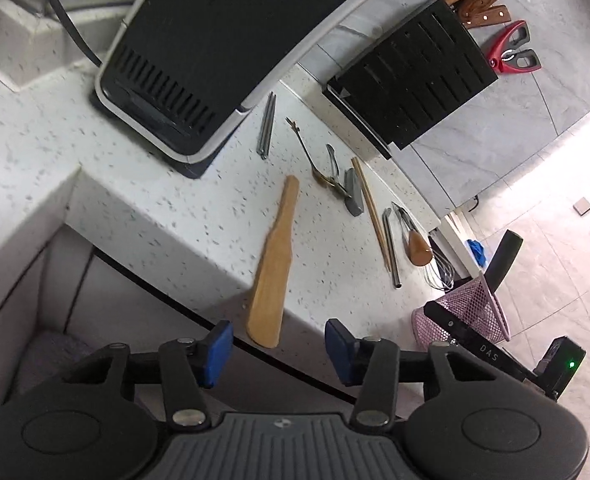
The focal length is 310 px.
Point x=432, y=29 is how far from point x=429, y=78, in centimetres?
Best guess: 8.0 cm.
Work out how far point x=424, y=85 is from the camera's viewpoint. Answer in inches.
16.0 in.
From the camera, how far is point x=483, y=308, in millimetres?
276 mm.
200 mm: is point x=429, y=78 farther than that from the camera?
yep
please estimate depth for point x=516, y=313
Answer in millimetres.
Around 1077 mm.
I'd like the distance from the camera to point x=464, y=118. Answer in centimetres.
Looks like 47.4 cm.
